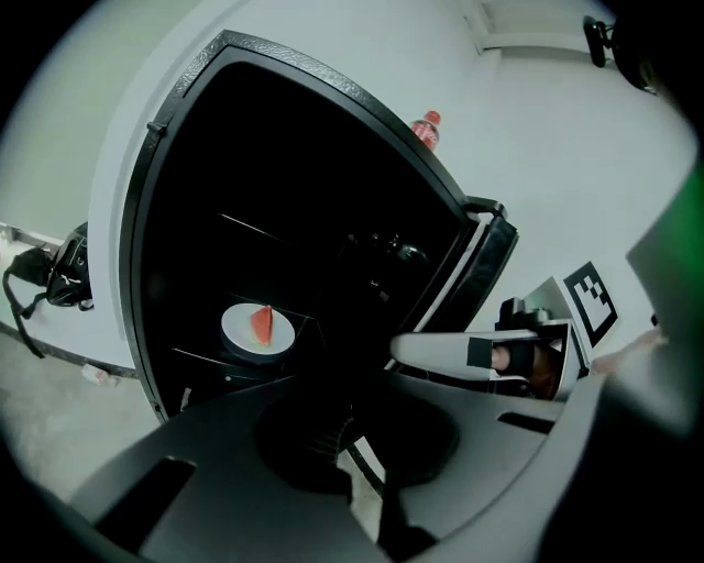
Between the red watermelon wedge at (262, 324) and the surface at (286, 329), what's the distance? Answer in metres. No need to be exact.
0.08 meters.

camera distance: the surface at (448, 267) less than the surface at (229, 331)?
Yes.

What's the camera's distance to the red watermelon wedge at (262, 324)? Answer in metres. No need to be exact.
0.30 meters.

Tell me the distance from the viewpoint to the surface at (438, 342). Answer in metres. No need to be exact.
0.10 meters.

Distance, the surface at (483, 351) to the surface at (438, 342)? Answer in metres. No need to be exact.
0.03 meters.

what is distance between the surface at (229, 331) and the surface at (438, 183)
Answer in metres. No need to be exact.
0.40 meters.

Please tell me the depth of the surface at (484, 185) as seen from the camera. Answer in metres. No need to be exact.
0.46 meters.

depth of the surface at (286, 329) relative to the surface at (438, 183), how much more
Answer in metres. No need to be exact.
0.20 meters.

